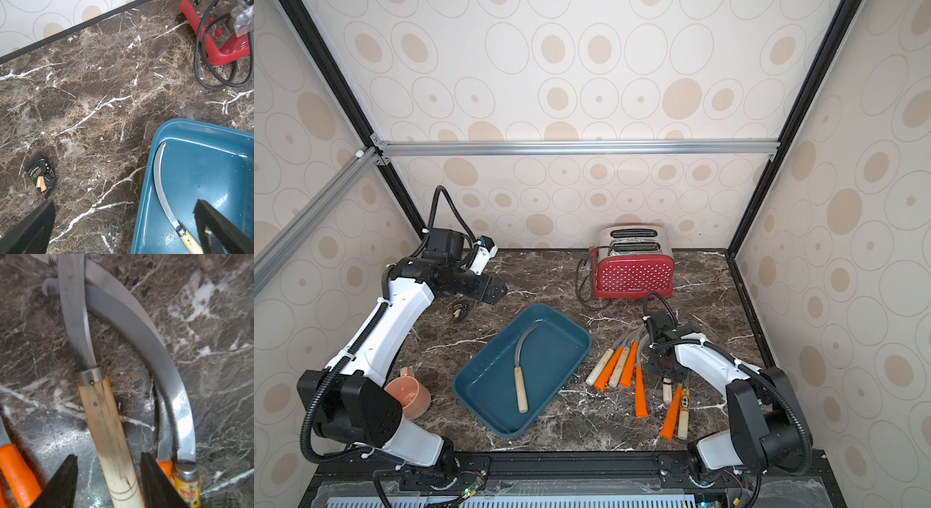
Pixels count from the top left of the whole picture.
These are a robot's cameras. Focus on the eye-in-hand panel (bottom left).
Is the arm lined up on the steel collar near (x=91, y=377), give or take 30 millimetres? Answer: No.
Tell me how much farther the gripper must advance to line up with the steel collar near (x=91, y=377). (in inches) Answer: Still 0.7 inches.
